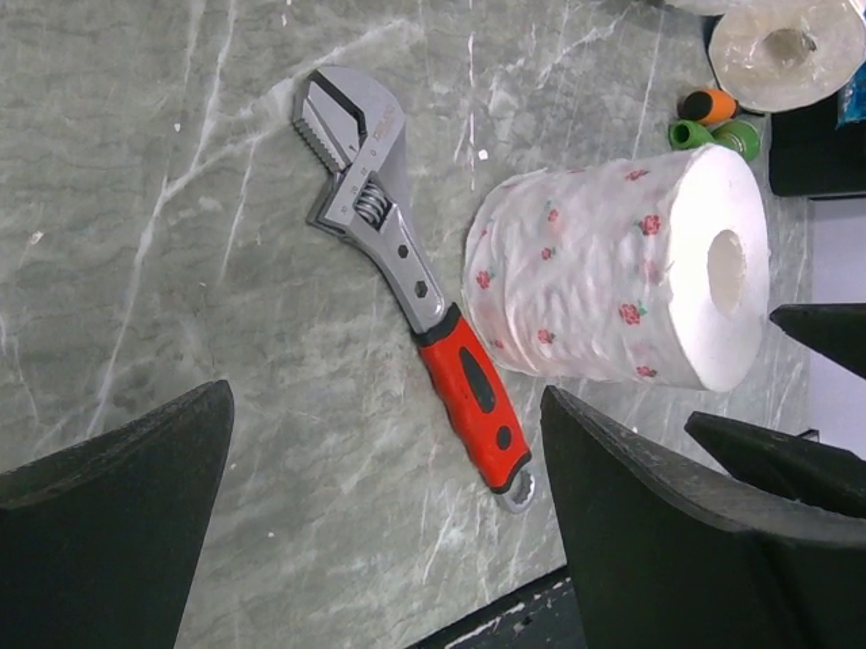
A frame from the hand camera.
1. When adding a border on one side to centre the rose-print roll, which side gets the border, right or left?
Options: right | left
right
2. Should the camera pan right to bring the rose-print roll to the centre of the shot?
Options: yes | no
yes
